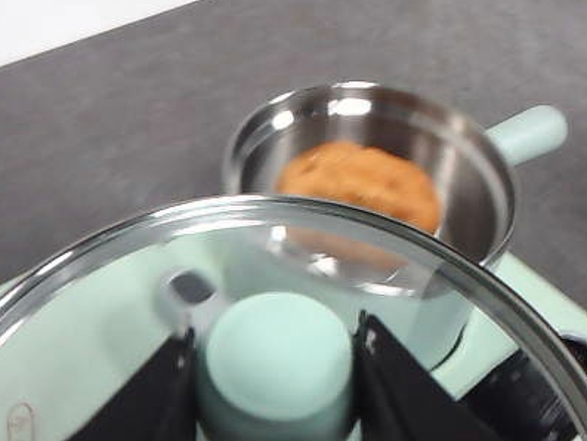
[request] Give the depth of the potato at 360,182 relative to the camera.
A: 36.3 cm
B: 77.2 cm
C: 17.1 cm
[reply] A
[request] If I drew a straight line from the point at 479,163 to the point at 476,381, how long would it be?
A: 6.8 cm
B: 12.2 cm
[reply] B
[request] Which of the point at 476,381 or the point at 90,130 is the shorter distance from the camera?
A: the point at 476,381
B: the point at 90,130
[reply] A
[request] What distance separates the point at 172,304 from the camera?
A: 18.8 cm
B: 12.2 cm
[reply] A
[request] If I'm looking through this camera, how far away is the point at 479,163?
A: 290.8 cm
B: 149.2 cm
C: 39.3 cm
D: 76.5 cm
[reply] C
